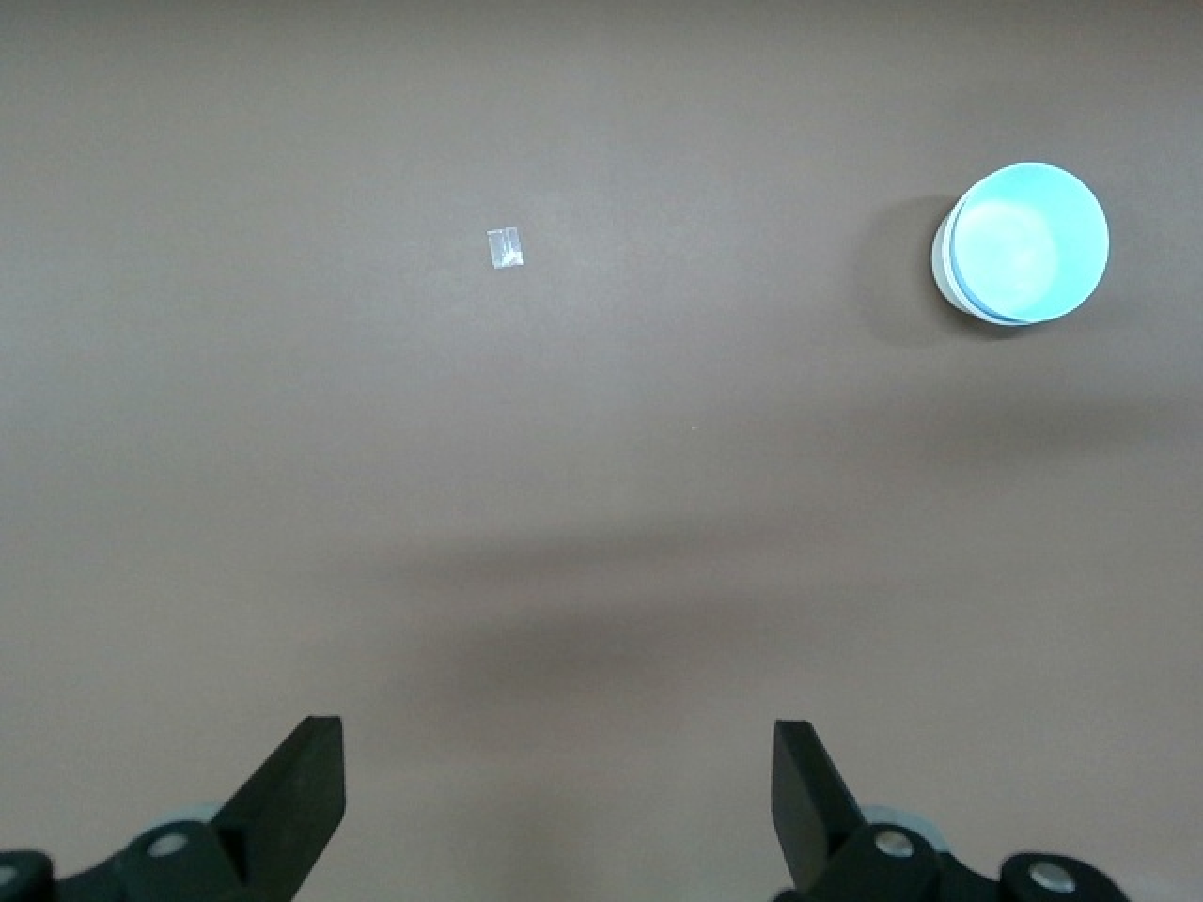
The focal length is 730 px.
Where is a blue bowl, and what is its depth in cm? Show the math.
Position in the image: (1025, 247)
Endpoints: (965, 192), (1078, 305)
Span in the image = √((1078 - 965)² + (305 - 192)²) = 160 px
Actual span ≈ 12.4 cm
Depth = focal length · actual span / span in the image = 730 · 12.4 / 160 = 56.6 cm
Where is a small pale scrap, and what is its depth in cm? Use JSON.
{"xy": [504, 247], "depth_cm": 58.2}
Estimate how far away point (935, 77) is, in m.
0.575
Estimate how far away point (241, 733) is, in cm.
62.6
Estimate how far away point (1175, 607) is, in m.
0.635
